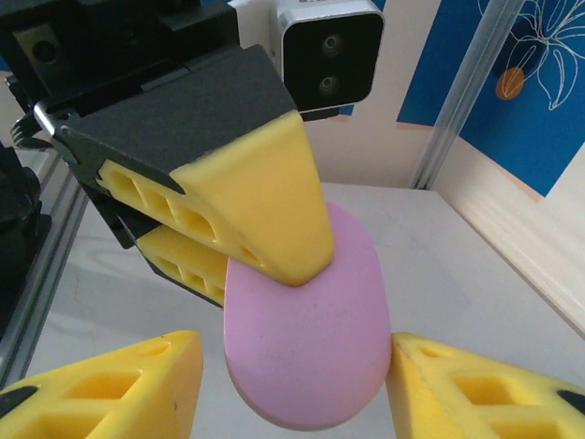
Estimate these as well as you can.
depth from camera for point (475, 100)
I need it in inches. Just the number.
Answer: 30.2
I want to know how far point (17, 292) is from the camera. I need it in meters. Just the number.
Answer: 0.394
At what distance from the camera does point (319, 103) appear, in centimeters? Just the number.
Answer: 16.3
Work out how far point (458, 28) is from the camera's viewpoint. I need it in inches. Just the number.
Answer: 27.5
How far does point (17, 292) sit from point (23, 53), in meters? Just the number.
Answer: 0.396
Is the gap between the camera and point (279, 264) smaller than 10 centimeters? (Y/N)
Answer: Y
